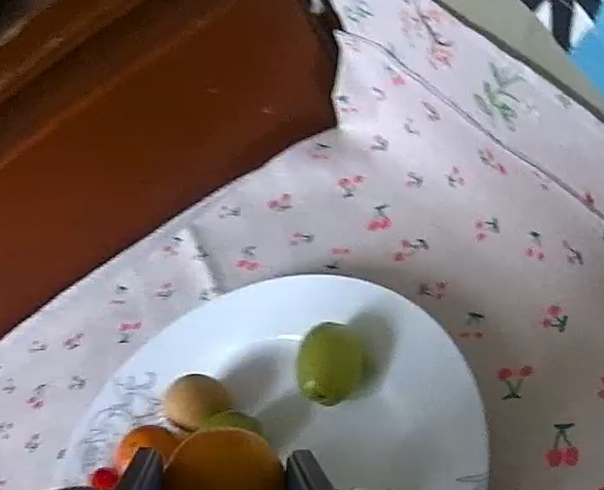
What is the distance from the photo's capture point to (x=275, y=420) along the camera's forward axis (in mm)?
268

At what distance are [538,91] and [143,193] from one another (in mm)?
260

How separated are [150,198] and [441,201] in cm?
18.3

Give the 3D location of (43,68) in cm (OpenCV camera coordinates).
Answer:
(-13.4, -9.7, 30.7)

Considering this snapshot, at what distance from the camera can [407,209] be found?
32.6 cm

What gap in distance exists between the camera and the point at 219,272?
354mm

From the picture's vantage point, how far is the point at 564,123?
0.641ft

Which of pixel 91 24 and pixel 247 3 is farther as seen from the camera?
pixel 247 3

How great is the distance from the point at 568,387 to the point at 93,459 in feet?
0.725

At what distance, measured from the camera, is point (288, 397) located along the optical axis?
274 mm

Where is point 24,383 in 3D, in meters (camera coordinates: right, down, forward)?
(-0.176, 0.087, 0.366)

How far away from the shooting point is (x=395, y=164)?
349 millimetres

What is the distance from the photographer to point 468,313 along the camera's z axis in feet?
0.881

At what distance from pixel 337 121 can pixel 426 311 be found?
0.169 m

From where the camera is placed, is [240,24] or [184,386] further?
[240,24]

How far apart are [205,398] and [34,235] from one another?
185mm

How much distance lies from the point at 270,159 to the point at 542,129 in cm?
22.1

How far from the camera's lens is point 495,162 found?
26.4 centimetres

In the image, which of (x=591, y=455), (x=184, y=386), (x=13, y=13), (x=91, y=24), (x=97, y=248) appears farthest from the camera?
(x=97, y=248)

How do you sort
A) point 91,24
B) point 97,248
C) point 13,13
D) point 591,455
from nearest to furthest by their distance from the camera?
1. point 591,455
2. point 91,24
3. point 13,13
4. point 97,248

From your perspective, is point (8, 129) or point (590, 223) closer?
point (590, 223)

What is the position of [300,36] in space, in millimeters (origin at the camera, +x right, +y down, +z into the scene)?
(1, -125, 364)

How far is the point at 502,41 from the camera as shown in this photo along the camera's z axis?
0.704 ft
